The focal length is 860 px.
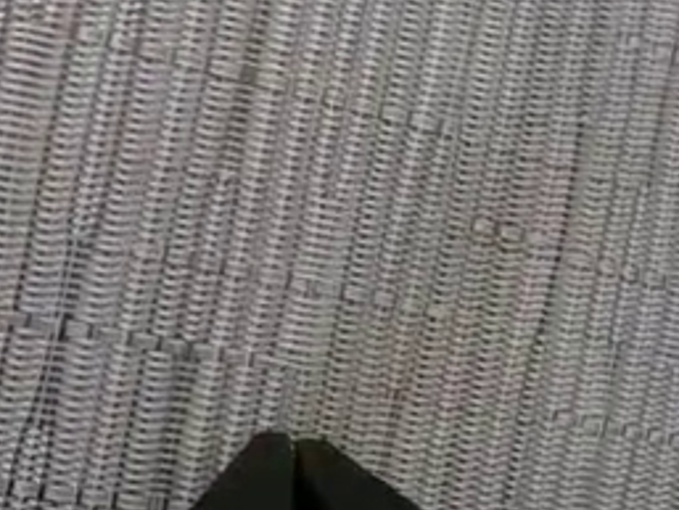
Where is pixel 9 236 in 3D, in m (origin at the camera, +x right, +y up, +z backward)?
(-0.043, 0.002, -0.106)

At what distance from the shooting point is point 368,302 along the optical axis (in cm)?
12.5

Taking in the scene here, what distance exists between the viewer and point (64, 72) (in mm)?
110

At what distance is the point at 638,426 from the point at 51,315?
9.3cm

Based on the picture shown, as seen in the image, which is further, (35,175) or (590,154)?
(590,154)

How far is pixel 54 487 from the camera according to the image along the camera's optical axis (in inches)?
4.17

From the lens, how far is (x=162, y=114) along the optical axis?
0.115 m

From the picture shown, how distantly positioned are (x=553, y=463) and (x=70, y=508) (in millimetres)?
74

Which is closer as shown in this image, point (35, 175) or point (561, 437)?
point (35, 175)

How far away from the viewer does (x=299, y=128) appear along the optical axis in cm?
12.2

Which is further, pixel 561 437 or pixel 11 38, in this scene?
pixel 561 437

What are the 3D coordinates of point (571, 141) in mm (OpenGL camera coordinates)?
(35, 17, -140)

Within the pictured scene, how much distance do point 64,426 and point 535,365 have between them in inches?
2.80

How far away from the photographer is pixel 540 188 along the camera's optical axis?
0.137 meters

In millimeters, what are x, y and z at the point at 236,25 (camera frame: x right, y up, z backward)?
(-15, 31, -120)

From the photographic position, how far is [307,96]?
12.3 cm

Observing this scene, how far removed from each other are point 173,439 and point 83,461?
0.49 inches

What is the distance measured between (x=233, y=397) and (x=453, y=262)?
0.039 metres

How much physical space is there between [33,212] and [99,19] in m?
0.027

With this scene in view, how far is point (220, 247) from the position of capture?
11.7 centimetres

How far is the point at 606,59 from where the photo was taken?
0.469 feet
